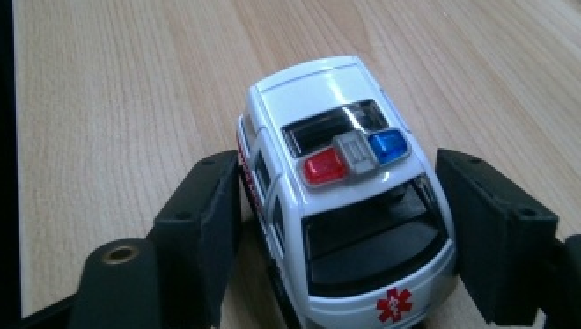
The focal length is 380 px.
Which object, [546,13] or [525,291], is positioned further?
[546,13]

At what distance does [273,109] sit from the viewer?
9.2 centimetres

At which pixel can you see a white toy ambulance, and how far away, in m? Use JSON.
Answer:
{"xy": [342, 196], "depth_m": 0.081}

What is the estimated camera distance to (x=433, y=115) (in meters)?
0.126

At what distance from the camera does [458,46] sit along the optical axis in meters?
0.140

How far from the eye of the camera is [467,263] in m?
0.075

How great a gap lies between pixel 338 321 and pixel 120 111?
10.0 cm

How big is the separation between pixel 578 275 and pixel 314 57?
0.354ft

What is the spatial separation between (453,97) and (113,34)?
13.1 cm

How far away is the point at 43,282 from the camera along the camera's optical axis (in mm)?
107

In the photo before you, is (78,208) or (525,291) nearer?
(525,291)

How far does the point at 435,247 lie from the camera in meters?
0.074

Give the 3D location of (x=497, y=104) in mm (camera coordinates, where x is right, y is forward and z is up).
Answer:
(71, 127, 21)

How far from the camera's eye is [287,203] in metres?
0.082

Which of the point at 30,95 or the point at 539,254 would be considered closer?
the point at 539,254

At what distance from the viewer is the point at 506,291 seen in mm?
66

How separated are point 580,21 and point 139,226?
177 millimetres

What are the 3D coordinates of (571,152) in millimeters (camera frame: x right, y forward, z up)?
(89, 117, 4)
